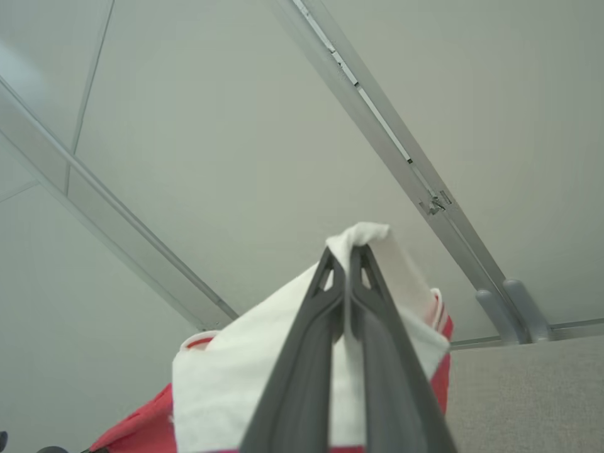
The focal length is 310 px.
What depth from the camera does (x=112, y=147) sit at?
3.479ft

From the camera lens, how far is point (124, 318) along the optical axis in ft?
4.322

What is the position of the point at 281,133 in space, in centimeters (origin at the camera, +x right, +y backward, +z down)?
(-4.4, -70.5, -20.6)

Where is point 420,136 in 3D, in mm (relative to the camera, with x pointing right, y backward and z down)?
(220, -559, -168)

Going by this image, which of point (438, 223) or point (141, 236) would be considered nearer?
point (438, 223)

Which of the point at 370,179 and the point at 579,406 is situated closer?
the point at 579,406

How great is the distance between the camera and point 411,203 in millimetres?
641

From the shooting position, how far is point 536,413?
0.306 metres

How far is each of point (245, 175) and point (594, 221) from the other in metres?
0.755

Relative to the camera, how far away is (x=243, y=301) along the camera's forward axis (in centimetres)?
122.0

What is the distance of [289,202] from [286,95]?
0.269 metres

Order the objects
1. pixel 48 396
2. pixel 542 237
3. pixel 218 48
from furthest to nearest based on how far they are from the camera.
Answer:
1. pixel 48 396
2. pixel 218 48
3. pixel 542 237

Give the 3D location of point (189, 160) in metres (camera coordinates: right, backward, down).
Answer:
(-0.314, -0.911, -0.186)

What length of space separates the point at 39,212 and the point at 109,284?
37.2 cm

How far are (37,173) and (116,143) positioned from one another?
55.9 centimetres

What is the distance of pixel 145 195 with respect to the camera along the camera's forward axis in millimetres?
1133

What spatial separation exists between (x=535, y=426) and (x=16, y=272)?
58.95 inches

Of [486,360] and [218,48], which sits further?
[218,48]

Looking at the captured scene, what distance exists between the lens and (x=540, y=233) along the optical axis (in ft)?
1.774

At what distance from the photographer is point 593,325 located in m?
0.570

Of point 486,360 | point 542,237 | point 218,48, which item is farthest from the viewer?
point 218,48

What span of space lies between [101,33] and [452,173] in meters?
0.893

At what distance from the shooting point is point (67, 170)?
4.087ft
